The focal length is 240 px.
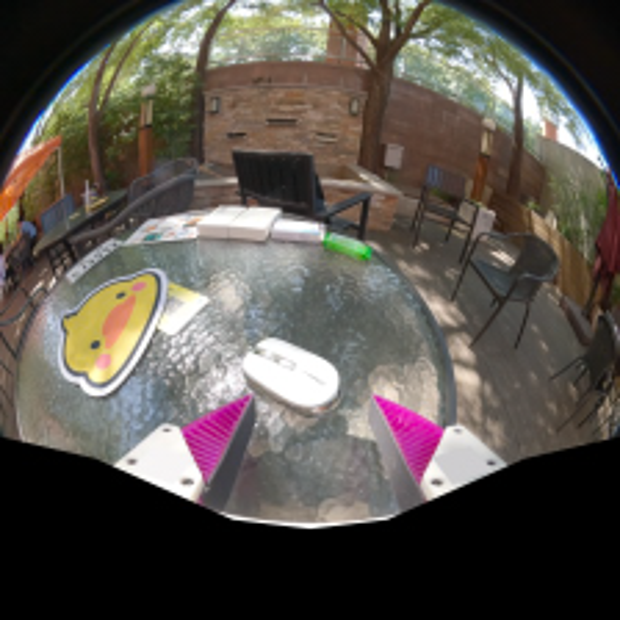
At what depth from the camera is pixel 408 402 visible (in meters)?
0.224

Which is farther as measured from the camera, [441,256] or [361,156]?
[361,156]

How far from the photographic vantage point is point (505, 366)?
3.833ft

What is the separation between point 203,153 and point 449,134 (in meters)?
4.632

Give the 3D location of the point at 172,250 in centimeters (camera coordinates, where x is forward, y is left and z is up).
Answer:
(41.2, 27.0, 11.6)

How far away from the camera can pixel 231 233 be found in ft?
1.477

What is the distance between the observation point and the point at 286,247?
1.451 ft

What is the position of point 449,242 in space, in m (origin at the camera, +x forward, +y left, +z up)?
(2.545, -1.714, 0.825)

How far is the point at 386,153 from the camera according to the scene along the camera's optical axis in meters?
3.496

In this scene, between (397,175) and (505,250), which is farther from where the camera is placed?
(397,175)

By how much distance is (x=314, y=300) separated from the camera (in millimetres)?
333

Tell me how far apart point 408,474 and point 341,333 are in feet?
0.726

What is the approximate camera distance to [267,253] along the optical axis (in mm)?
420

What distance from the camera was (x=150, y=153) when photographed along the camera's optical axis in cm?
229.4

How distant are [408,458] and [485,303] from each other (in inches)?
84.94

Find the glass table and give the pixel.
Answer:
(416, 319)

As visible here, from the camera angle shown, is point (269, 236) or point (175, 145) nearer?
point (269, 236)

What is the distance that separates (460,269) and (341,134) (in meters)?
2.917
